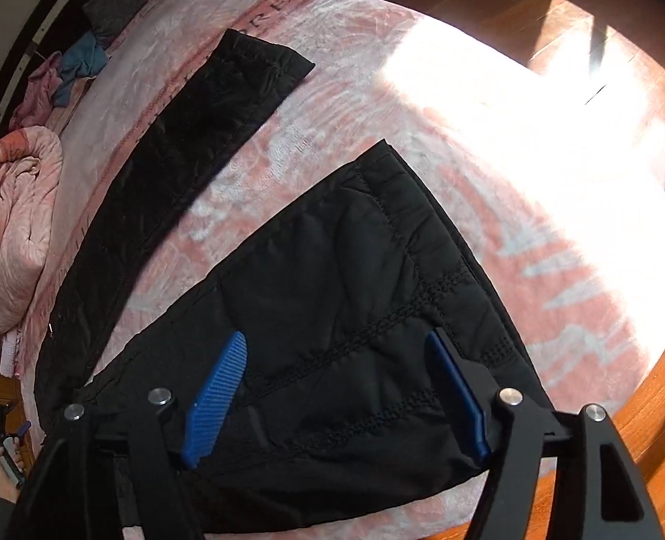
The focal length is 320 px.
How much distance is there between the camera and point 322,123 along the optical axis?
239mm

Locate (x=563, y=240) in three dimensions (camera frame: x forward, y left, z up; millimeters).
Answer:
(147, -133, 15)

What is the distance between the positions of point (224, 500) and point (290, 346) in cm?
14.3

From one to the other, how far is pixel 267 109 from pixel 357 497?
31.6 cm

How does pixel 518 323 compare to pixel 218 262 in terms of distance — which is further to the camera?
pixel 218 262

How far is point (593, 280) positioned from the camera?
0.440 feet

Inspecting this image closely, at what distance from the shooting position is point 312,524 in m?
0.162

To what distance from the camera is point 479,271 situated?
0.156 metres

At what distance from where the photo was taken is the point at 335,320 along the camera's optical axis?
180 millimetres

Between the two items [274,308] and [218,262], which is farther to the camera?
[218,262]

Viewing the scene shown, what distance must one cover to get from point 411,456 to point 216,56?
46.7 cm

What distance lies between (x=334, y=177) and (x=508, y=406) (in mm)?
178

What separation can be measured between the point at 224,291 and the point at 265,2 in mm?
456

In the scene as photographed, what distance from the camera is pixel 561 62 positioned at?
0.544 meters

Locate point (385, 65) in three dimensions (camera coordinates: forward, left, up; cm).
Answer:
(23.1, -4.6, 17.6)

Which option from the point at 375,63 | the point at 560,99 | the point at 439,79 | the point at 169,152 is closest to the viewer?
the point at 560,99

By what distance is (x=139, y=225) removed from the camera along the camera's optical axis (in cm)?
30.9

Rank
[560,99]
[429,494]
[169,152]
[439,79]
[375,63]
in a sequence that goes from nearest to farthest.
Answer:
[429,494], [560,99], [439,79], [375,63], [169,152]

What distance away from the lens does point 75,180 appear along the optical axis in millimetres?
573

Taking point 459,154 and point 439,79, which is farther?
point 439,79

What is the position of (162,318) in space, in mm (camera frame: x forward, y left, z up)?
(263, 158, -47)

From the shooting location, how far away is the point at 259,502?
17.5cm

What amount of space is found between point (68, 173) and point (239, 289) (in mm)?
863
